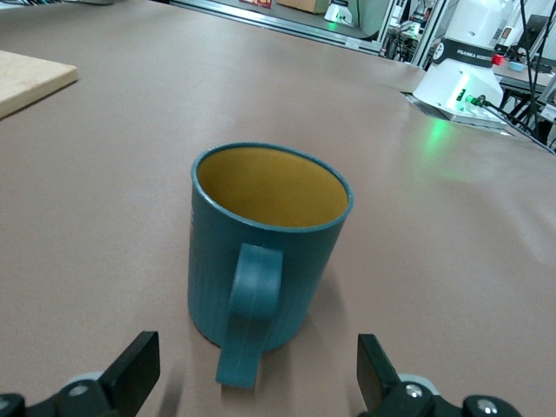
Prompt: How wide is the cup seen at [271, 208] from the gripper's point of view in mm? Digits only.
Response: 69

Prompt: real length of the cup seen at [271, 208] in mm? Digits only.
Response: 118

